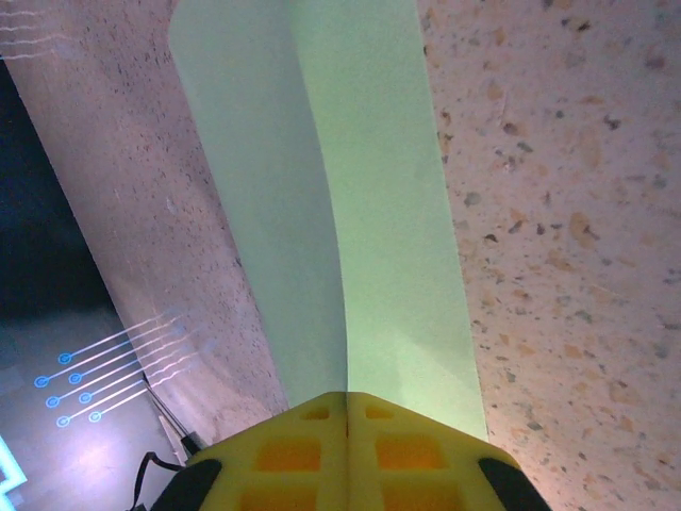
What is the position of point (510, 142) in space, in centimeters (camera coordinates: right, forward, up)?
(2.8, 6.9, 2.0)

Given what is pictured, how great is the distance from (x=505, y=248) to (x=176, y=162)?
163 mm

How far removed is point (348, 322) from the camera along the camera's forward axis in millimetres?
127

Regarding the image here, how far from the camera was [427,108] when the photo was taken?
0.256 feet

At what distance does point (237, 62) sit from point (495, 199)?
0.09m

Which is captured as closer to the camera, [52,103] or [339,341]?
[339,341]

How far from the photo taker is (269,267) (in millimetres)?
157

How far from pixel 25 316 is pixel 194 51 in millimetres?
650

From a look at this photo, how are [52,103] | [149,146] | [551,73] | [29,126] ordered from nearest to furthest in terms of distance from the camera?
1. [551,73]
2. [149,146]
3. [52,103]
4. [29,126]

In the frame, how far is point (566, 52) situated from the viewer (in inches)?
2.28

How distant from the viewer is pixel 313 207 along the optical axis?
0.390 feet

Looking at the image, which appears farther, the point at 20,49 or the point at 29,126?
the point at 29,126

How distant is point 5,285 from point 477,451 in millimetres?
733

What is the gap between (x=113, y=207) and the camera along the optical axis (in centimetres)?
34.6

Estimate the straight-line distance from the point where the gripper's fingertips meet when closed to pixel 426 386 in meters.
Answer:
0.03

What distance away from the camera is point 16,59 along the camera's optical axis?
450mm

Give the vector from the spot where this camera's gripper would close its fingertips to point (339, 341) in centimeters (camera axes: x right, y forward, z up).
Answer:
(-0.2, 4.3, 0.8)

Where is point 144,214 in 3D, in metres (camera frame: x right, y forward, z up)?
(-0.132, 0.277, 0.030)

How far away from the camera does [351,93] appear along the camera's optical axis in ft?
0.30

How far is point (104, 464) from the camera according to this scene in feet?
2.24

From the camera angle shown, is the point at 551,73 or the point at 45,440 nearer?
the point at 551,73

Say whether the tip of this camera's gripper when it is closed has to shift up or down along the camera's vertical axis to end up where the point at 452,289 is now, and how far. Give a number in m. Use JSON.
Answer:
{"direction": "up", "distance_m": 0.028}

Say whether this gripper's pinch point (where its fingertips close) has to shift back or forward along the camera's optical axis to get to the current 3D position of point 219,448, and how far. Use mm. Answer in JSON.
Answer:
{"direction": "back", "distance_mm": 26}

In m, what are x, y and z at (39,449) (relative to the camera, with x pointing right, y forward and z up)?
(-0.460, 0.627, -0.289)

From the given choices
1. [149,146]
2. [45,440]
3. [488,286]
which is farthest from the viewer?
[45,440]

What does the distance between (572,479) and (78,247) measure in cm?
72.9

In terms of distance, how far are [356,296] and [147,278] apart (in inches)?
11.30
